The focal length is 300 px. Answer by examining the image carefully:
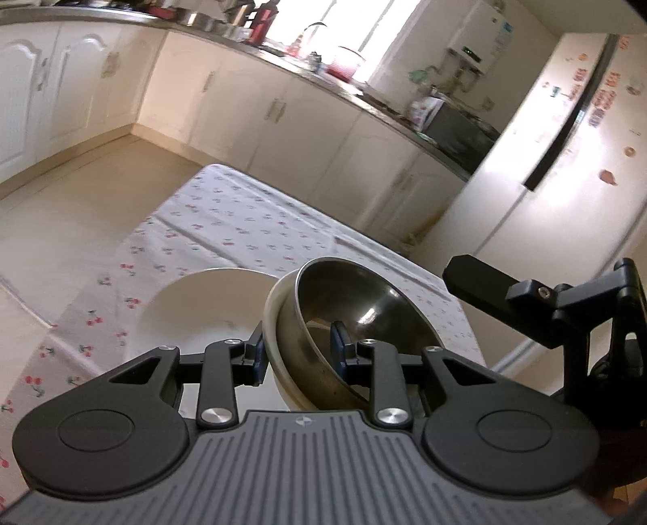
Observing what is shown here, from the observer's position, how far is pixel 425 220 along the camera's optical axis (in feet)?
4.99

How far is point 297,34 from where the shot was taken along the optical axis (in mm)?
1493

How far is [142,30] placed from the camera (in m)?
0.98

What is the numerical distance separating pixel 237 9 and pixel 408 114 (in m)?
1.09

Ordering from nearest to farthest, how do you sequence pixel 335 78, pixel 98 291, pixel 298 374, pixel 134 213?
pixel 298 374 → pixel 98 291 → pixel 134 213 → pixel 335 78

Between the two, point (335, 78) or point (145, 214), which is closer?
point (145, 214)

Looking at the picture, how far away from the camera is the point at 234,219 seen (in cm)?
36.7

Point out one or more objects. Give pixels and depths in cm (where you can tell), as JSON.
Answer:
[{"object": "white cherry-print tablecloth", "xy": [227, 226], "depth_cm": 34.9}, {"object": "steel bowl", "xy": [364, 307], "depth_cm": 18.6}, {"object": "white bowl", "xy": [271, 323]}, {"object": "big white fridge", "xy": [566, 170], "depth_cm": 60.8}, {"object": "white plate", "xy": [194, 311]}, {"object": "dark countertop", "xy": [283, 57]}]

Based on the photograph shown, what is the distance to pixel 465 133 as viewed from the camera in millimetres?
1382

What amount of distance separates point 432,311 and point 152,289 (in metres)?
0.39

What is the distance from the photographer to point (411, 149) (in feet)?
4.41

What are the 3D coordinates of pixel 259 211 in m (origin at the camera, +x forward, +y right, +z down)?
(0.414, -0.074, -0.080)

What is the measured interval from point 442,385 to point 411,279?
0.44 meters

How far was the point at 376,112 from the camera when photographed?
127.1 centimetres

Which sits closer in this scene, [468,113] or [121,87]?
[121,87]

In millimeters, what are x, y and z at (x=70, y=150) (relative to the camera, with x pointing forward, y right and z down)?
(1039, -1127, -561)

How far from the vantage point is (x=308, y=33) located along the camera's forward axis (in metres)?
1.43

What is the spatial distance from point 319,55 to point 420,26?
0.64 meters
